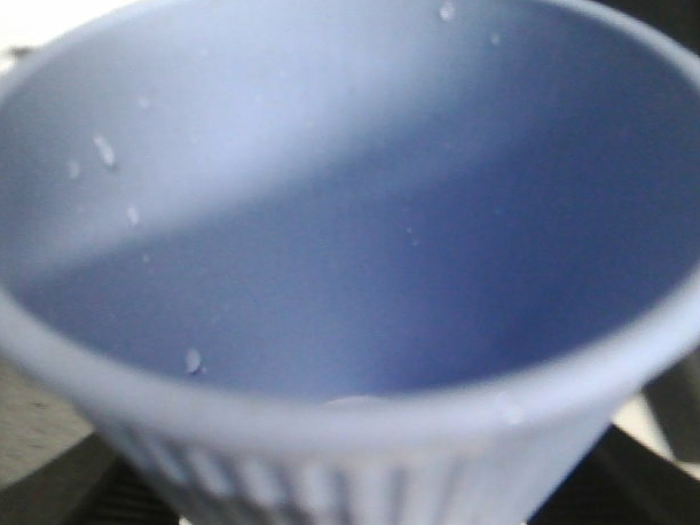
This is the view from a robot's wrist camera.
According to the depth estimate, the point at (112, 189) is 0.097 meters from the camera.
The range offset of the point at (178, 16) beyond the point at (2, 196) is 0.023 meters.
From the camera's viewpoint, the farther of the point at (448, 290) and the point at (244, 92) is the point at (448, 290).
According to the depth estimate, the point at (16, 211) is 0.076 meters from the camera.
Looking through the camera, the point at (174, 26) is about 0.097 meters away.
